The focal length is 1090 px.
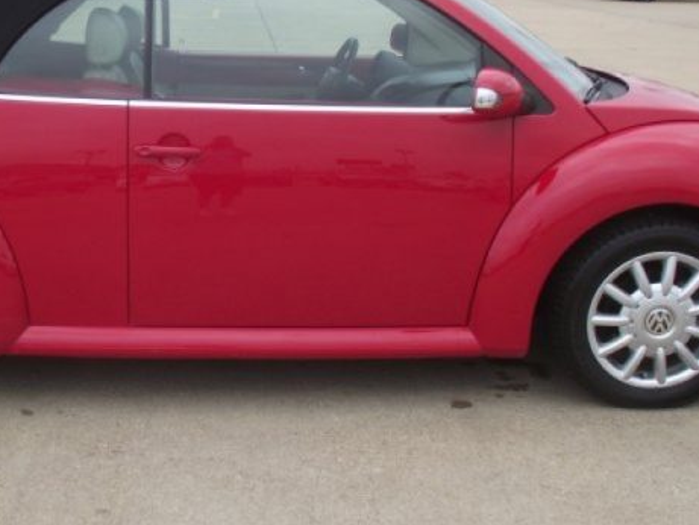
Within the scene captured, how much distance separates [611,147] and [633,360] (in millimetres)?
724

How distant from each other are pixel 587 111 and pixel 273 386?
147 centimetres

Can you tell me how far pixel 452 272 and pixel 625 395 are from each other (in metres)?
0.74

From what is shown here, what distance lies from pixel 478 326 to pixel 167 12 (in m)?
1.49

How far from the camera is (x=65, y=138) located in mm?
3465

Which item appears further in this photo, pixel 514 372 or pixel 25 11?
pixel 514 372

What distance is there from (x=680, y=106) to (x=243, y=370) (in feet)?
6.07

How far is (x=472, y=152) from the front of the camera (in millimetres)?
3611

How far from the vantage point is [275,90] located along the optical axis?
3.61 metres

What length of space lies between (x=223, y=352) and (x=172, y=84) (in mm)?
911

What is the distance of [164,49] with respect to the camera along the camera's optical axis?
11.7 ft

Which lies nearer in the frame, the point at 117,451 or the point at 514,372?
the point at 117,451

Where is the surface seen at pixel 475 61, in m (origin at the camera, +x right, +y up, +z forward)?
(0.42, 0.68, 3.70)

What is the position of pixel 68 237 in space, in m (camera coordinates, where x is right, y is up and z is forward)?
(-0.92, 0.08, 3.52)

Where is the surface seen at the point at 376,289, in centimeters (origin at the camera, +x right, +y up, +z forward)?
(9, -9, 367)

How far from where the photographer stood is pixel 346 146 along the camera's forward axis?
11.7 feet

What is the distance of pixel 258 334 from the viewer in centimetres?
366

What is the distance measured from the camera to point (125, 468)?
132 inches

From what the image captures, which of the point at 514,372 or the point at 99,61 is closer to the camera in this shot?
the point at 99,61

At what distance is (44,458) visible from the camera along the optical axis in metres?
3.39

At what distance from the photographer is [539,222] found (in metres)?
3.64
